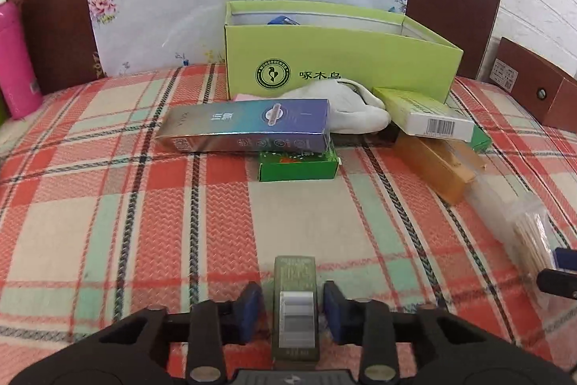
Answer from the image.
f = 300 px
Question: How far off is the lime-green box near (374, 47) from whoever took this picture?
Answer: Roughly 26.6 cm.

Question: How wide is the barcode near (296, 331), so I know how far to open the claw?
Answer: roughly 1.6 cm

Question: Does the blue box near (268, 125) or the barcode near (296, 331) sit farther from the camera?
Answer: The farther one is the blue box.

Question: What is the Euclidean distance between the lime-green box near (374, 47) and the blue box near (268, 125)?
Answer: approx 16.2 cm

